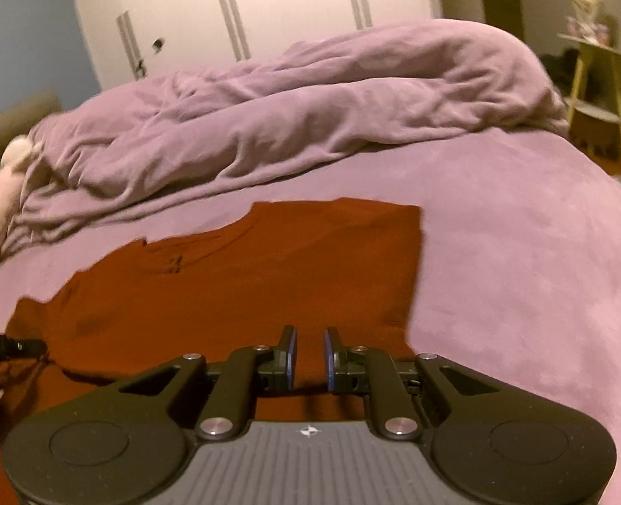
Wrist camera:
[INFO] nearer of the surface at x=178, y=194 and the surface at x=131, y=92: The surface at x=178, y=194.
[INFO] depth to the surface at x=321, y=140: 47 cm.
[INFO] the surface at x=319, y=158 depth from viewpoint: 46 cm.
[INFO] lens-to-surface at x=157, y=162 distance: 48 cm.
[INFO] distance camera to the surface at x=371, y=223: 27 cm.
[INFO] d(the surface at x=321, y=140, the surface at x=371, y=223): 25 cm.
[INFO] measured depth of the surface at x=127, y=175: 49 cm.
